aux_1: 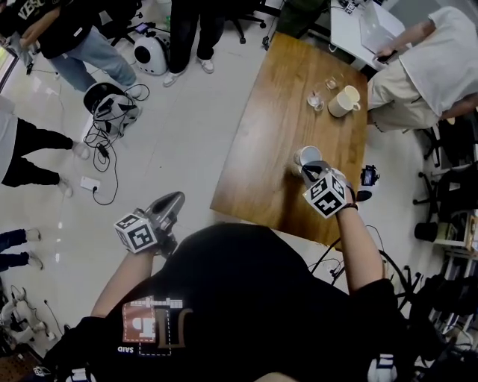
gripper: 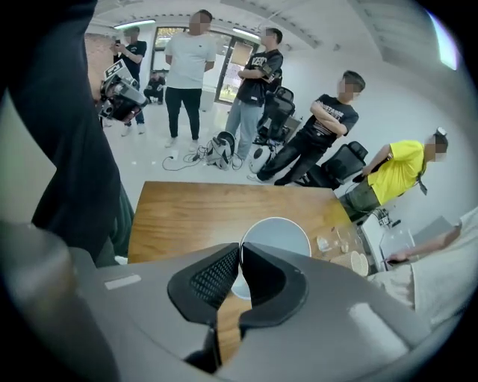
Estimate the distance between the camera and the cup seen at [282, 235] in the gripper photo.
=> 12.6 centimeters.
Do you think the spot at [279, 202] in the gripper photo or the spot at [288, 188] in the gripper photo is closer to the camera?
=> The spot at [279, 202] in the gripper photo.
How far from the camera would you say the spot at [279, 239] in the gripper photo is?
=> 12.7 centimeters.
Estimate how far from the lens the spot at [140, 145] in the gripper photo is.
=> 127.4 centimeters.
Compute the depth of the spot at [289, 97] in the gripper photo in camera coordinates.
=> 121.3 centimeters.
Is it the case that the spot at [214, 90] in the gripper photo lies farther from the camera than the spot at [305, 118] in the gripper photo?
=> Yes.
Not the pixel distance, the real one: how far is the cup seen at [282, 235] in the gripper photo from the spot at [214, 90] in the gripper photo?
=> 364.3 centimeters.
